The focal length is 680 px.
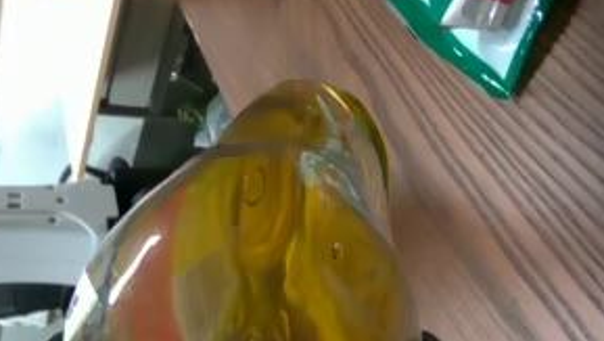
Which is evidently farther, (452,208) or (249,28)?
(249,28)

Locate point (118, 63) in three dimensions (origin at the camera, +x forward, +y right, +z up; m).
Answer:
(2.691, -0.752, 0.434)

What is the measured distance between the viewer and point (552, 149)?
1.124 ft

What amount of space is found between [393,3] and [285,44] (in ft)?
0.69

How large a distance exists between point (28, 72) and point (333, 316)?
2745mm

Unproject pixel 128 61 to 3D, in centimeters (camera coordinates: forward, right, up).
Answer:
(269.8, -71.0, 44.4)

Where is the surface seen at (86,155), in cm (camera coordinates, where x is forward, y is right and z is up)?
(276.7, -89.9, 6.1)

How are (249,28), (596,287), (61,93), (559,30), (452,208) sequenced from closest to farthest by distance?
(596,287) → (559,30) → (452,208) → (249,28) → (61,93)

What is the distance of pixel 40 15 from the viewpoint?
245.6 cm

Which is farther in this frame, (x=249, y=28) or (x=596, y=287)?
(x=249, y=28)

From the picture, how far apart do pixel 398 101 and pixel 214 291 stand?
39.4 cm

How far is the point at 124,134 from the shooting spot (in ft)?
9.56

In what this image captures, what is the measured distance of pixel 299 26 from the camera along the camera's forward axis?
602mm

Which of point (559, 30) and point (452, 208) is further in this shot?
point (452, 208)

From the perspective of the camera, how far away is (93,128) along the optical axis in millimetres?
2680

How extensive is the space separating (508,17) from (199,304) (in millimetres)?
308

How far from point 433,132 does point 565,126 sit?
0.332 ft

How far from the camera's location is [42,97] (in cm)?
265.6

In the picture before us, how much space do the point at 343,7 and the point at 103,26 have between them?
202.7 cm

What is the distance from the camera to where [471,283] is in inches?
15.33

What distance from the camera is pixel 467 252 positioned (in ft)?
1.29

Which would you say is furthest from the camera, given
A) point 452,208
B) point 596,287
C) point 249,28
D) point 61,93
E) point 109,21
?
point 61,93

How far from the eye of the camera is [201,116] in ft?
9.35
